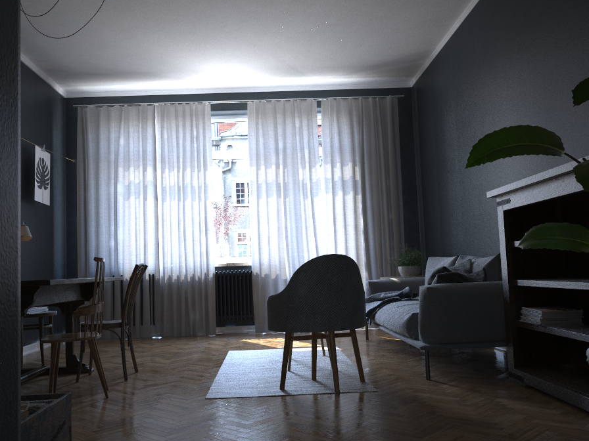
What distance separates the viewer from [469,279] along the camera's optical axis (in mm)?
3997

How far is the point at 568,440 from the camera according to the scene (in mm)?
2365

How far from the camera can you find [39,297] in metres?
3.59

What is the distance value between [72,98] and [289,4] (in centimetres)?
344

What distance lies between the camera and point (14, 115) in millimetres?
1475

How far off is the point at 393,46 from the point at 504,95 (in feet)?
6.13

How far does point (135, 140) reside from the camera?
694 cm

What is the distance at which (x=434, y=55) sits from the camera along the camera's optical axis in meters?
6.30

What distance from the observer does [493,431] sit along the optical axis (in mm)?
2520

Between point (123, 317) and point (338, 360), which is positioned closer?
point (123, 317)

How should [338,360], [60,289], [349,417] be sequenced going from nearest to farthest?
[349,417] → [60,289] → [338,360]

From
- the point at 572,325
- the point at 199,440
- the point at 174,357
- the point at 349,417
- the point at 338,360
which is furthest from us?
the point at 174,357

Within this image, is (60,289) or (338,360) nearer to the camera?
(60,289)

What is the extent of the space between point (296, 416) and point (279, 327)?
2.33ft

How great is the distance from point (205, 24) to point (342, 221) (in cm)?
281

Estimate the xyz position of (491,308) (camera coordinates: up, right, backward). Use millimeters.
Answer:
(-547, 1227, -3656)

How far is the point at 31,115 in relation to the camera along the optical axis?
20.0 feet

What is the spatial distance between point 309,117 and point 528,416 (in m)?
4.86

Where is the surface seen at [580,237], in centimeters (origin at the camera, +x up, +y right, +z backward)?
(-4, 76, -158)

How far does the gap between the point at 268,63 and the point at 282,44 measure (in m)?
0.55

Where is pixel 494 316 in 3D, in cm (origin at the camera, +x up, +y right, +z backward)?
(-60, 124, -365)

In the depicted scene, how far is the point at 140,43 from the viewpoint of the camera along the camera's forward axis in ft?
18.7

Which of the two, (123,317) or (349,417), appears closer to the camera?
(349,417)
